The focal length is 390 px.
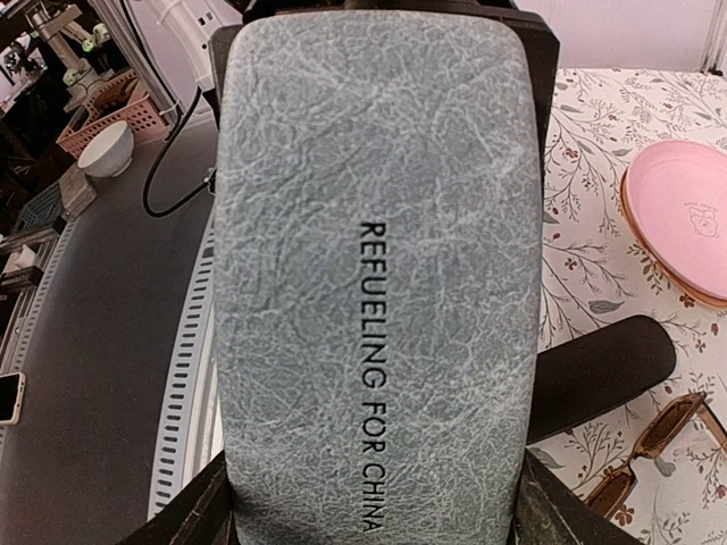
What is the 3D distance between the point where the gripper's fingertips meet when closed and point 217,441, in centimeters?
27.1

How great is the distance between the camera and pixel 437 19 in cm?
6.8

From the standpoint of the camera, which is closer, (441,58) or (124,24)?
(441,58)

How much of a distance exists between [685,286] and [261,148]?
34.4 centimetres

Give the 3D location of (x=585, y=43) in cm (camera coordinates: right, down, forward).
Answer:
(36.5, -37.6, 49.5)

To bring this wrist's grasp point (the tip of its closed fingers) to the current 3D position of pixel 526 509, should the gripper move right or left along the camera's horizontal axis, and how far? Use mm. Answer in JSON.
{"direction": "right", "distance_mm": 30}

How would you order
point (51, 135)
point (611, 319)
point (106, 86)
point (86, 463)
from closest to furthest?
1. point (611, 319)
2. point (86, 463)
3. point (106, 86)
4. point (51, 135)

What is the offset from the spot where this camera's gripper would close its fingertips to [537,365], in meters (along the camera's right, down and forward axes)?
(0.122, 0.016, 0.161)

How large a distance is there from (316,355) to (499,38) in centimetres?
7.4

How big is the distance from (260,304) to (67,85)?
1338mm

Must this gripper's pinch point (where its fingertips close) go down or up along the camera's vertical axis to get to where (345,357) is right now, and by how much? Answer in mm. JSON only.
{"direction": "up", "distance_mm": 36}

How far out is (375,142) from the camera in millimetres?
69

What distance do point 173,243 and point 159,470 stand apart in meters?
0.277

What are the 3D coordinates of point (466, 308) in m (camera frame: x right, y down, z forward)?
(0.018, 0.007, 0.069)

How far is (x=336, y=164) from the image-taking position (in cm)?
6.9

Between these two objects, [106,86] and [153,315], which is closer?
[153,315]

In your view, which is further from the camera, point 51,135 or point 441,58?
point 51,135

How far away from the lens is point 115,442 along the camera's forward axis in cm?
32.3

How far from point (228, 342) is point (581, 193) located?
15.48 inches

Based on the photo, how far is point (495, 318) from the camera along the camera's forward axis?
6.8 cm

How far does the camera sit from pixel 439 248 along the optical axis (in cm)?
6.9

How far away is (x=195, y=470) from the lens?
294 millimetres

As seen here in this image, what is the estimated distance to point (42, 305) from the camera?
473 millimetres

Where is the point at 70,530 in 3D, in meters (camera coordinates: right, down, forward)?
(-0.326, 0.289, 0.274)

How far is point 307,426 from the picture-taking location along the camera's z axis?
2.77 inches

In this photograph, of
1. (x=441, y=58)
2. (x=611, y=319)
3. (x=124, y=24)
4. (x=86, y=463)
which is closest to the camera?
(x=441, y=58)

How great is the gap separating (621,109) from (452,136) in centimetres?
51.3
